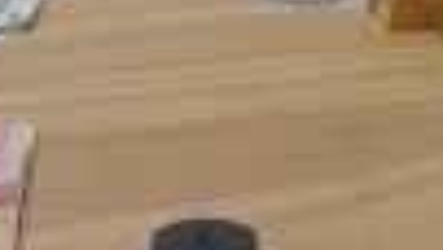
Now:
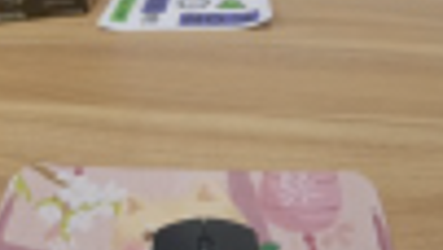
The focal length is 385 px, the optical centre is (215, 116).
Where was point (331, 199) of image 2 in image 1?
[6, 142]
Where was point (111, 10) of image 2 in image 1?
out of view
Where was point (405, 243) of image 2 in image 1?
[46, 168]
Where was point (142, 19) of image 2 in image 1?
out of view
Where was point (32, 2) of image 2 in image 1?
out of view
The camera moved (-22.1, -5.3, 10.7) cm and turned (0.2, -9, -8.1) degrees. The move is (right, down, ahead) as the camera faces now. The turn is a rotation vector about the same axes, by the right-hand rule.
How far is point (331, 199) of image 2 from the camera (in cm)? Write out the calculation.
Same point in image 1: (6, 142)
Lens distortion: too large to triangulate
Estimated depth ≈ 24.2 cm
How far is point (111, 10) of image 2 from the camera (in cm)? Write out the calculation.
Same point in image 1: out of view, so can't triangulate
Estimated depth ≈ 45.6 cm
